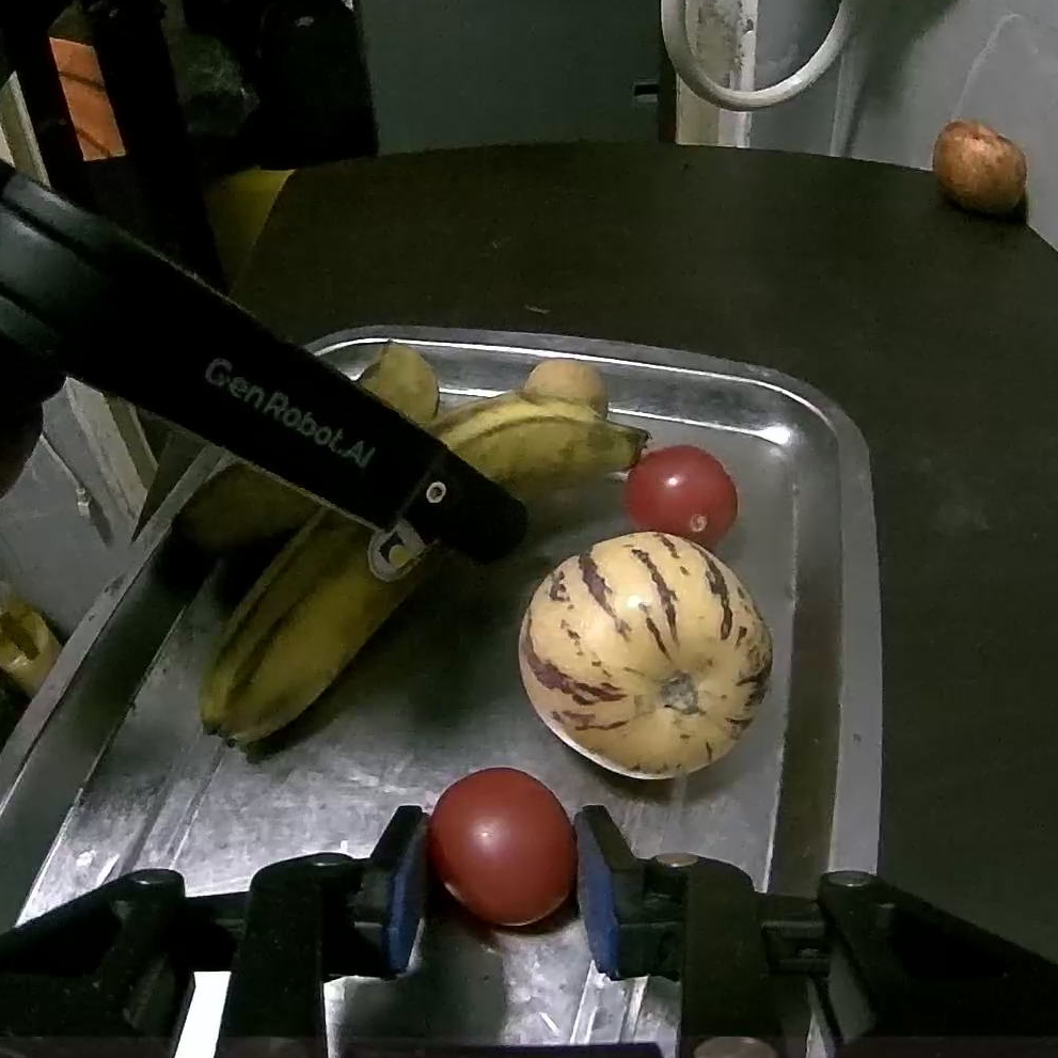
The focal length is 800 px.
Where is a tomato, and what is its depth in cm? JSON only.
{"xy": [503, 846], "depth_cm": 13.9}
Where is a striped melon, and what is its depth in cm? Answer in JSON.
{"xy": [645, 653], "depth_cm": 15.1}
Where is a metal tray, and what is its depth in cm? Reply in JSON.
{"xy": [824, 413], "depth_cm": 24.0}
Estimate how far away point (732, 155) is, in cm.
43.0
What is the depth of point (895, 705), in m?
0.19
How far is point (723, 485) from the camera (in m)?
0.21
